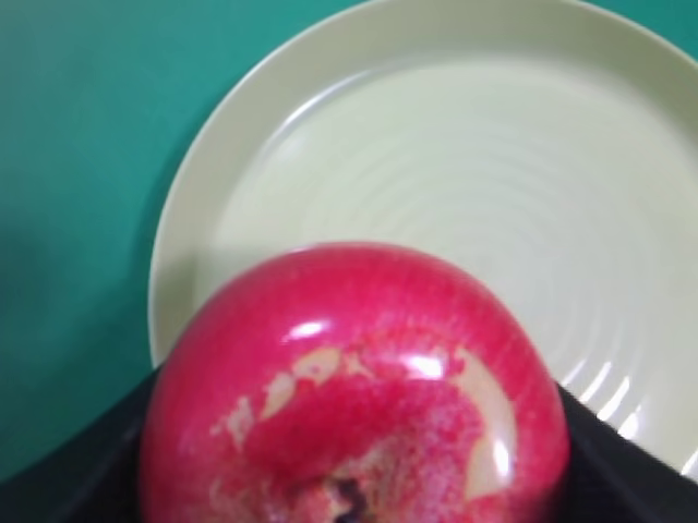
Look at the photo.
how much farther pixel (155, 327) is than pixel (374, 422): 2.5 inches
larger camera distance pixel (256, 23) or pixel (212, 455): Pixel (256, 23)
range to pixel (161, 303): 5.6 inches
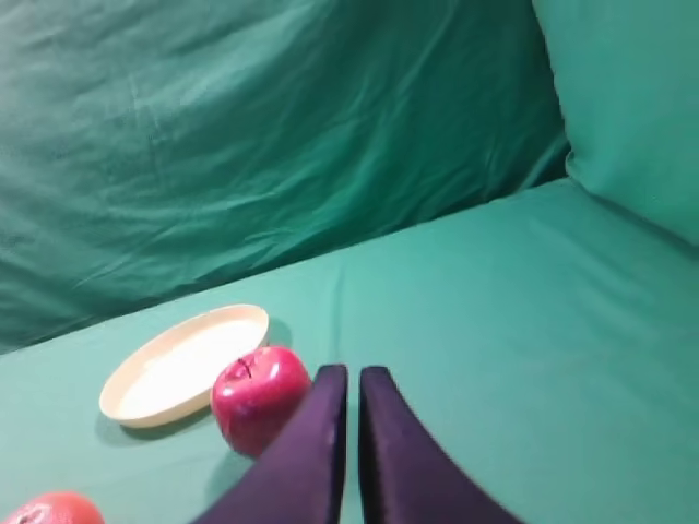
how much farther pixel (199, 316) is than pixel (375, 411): 22.1 inches
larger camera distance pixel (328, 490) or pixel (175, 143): Pixel (175, 143)
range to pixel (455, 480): 3.0 inches
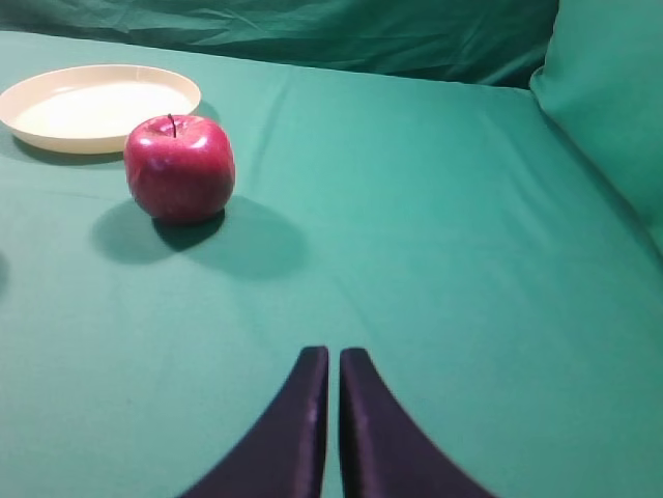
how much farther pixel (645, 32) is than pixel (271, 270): 3.3 inches
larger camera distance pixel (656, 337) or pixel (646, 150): Pixel (646, 150)
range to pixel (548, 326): 12.8 inches
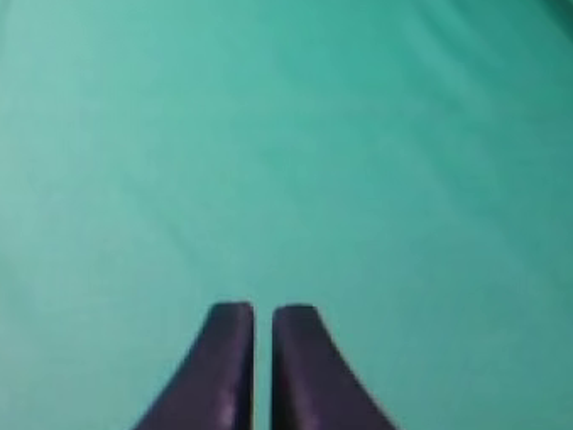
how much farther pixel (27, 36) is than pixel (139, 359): 5.7 inches
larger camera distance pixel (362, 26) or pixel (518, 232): Pixel (362, 26)
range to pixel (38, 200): 13.3 inches
